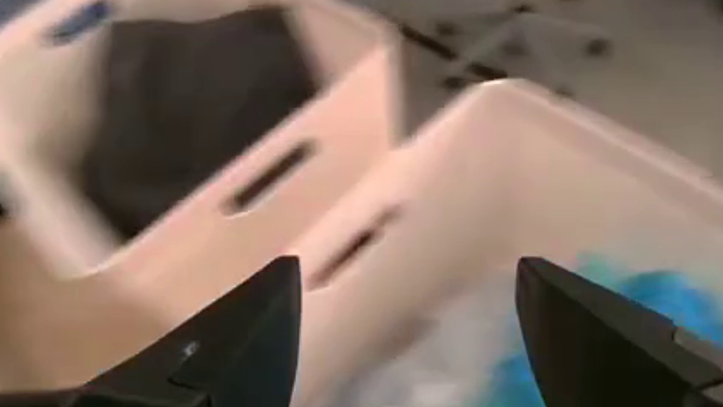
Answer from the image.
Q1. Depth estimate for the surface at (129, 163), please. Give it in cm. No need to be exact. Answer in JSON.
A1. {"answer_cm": 59}

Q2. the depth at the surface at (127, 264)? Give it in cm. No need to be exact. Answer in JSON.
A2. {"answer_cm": 37}

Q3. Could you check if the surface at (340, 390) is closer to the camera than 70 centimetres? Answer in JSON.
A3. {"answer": true}

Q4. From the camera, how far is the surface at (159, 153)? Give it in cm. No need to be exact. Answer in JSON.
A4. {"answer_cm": 59}

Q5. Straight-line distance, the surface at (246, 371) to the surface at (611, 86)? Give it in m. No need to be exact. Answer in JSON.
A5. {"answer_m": 2.13}

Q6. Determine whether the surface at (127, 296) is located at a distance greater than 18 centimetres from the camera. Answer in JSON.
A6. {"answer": true}

